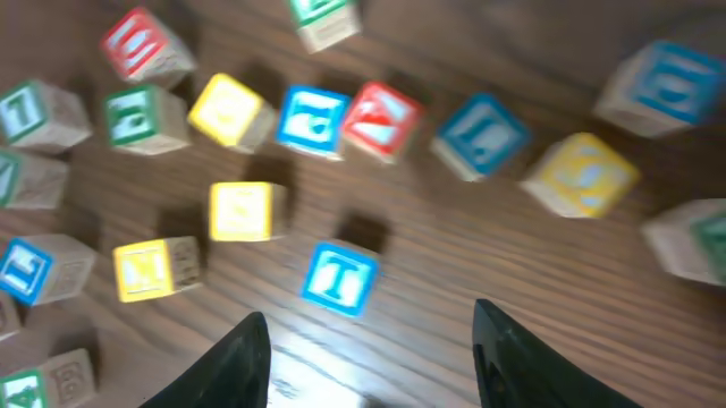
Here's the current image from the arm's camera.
Would taping a card over the left half of the image leave the yellow cube at column 245, row 203 mostly uncovered? Answer in JSON.
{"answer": "no"}

In a horizontally flipped print of this photo, which half, left or right, should you tell a friend to check for the yellow cube at column 245, row 203? Answer in JSON.
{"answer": "right"}

If someone pokes the right side of the yellow block at column 228, row 105 from the camera's perspective, does it slide farther or closer with respect to the blue cube at column 344, row 265? Answer in JSON.
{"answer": "farther"}

After rotating the image 180 degrees, would the blue cube at column 344, row 265 be shown lower than the yellow cube at column 245, row 203? Answer in JSON.
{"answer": "no"}

